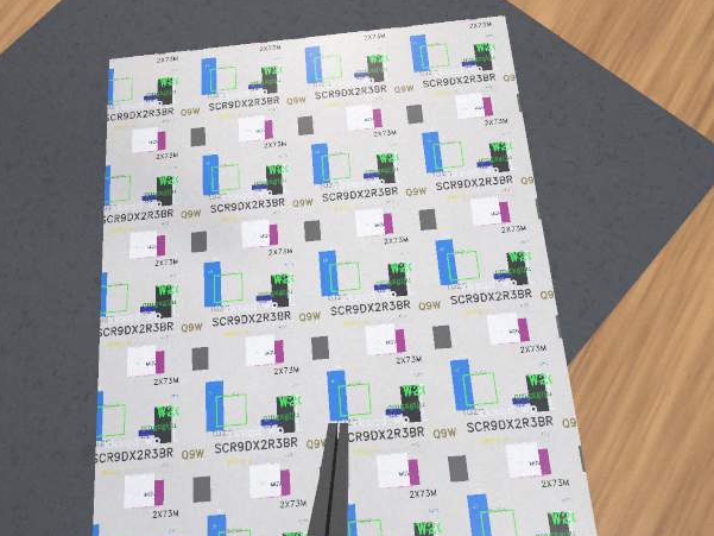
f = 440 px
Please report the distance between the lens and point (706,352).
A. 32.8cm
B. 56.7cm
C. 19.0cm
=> C.
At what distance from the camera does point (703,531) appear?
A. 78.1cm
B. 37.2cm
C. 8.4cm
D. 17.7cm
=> D.
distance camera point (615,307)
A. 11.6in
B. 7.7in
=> B.
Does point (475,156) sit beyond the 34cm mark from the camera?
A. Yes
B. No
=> B.
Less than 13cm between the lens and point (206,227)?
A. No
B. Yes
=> A.
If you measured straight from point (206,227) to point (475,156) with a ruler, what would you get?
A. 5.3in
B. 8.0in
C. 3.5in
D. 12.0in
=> A.
